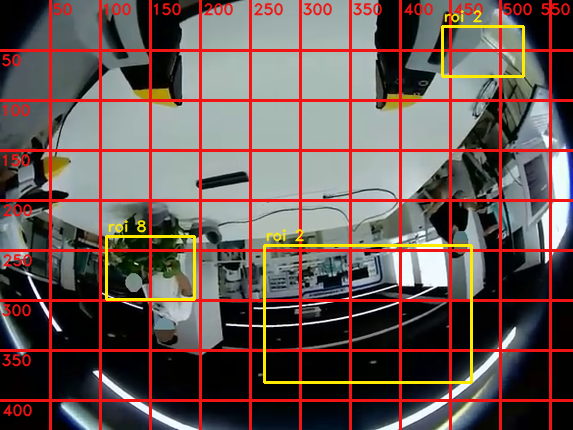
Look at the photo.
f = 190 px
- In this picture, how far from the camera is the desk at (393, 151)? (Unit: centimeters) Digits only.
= 43.2
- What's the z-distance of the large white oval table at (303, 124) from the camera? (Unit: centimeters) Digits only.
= 34.3
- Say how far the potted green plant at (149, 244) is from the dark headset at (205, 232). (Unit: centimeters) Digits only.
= 25.8
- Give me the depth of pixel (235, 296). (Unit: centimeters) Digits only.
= 489.0
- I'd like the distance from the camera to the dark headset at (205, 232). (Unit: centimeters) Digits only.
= 78.7
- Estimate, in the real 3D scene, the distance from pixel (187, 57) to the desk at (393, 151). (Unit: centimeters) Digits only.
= 51.0
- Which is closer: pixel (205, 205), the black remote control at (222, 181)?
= black remote control at (222, 181)
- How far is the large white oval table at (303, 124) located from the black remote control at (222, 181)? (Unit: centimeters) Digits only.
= 27.1
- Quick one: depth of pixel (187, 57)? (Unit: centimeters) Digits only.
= 18.4
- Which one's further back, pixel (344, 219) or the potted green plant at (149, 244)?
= pixel (344, 219)
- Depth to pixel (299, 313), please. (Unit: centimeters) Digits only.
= 472.6
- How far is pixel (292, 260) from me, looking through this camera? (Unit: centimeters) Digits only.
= 277.6
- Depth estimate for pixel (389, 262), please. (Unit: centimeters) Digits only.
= 461.9
